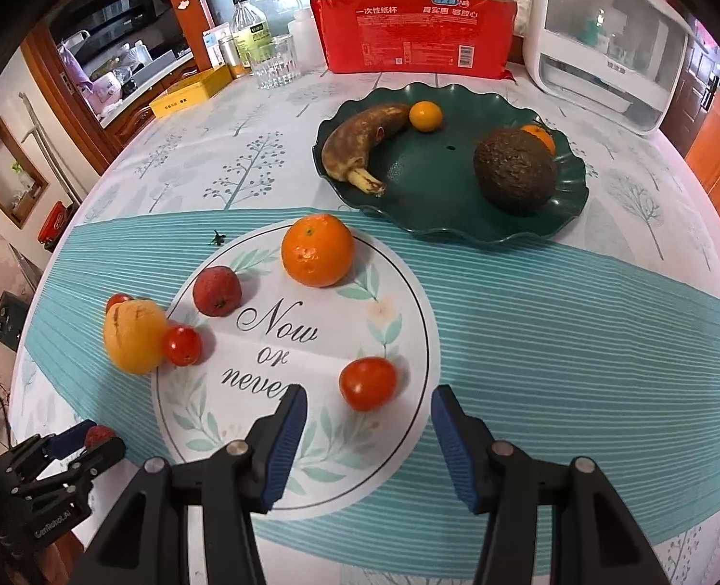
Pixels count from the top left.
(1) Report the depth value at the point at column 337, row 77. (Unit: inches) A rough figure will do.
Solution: 15 inches
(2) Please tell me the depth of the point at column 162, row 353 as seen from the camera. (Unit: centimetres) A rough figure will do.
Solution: 16 centimetres
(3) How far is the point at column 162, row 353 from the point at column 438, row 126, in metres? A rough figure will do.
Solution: 0.30 metres
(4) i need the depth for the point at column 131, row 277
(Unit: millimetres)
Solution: 226 millimetres
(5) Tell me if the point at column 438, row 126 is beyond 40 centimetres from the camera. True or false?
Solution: False
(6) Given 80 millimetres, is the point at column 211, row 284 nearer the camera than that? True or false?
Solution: False
